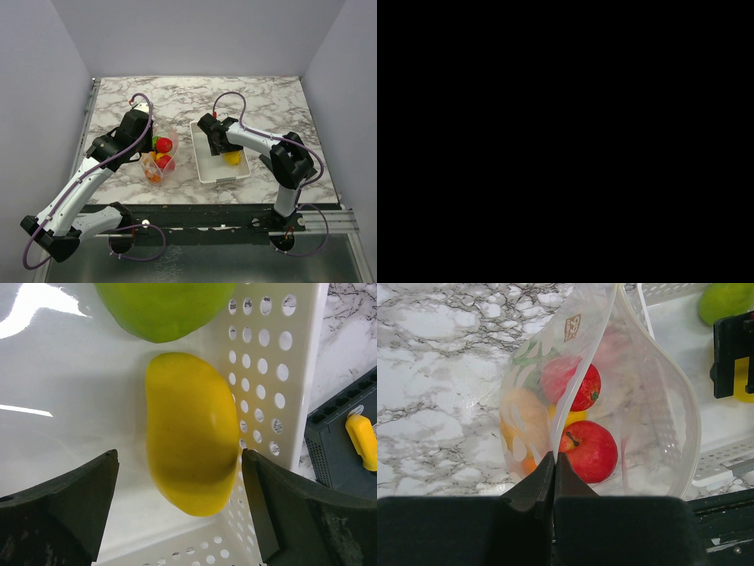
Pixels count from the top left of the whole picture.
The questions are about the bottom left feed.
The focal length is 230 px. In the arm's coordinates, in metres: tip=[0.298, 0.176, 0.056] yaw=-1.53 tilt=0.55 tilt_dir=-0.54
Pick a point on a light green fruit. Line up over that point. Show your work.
Light green fruit: pixel (162, 307)
Spot straight below the gripper: (181, 456)
Offset right in the picture ≈ -0.012 m
Offset up in the picture ≈ 0.085 m
Picture right, in the arm's axes = (cos(yaw), sin(yaw)) = (cos(-1.53), sin(-1.53)) = (0.041, -0.999)
Picture up, in the arm's axes = (-sin(yaw), cos(yaw)) = (0.999, 0.041)
Move = offset right × picture right + offset up × picture up = -0.012 × (0.041, -0.999) + 0.085 × (0.999, 0.041) = (0.084, 0.015) m
Target = tip + move = (0.298, 0.176) + (0.084, 0.015) = (0.382, 0.191) m
Distance to move = √(0.084² + 0.015²) = 0.085 m
Lined up to begin with (within 0.02 m)? 0.085 ≥ 0.02, so no
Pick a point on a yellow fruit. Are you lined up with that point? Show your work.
Yellow fruit: pixel (192, 436)
Spot straight below the gripper: (181, 456)
Offset right in the picture ≈ 0.005 m
Offset up in the picture ≈ 0.019 m
Picture right, in the arm's axes = (cos(yaw), sin(yaw)) = (cos(-1.53), sin(-1.53)) = (0.041, -0.999)
Picture up, in the arm's axes = (-sin(yaw), cos(yaw)) = (0.999, 0.041)
Move = offset right × picture right + offset up × picture up = 0.005 × (0.041, -0.999) + 0.019 × (0.999, 0.041) = (0.019, -0.004) m
Target = tip + move = (0.298, 0.176) + (0.019, -0.004) = (0.317, 0.172) m
Distance to move = √(0.019² + (-0.004)²) = 0.019 m
Lined up (within 0.02 m)? 0.019 < 0.02, so yes
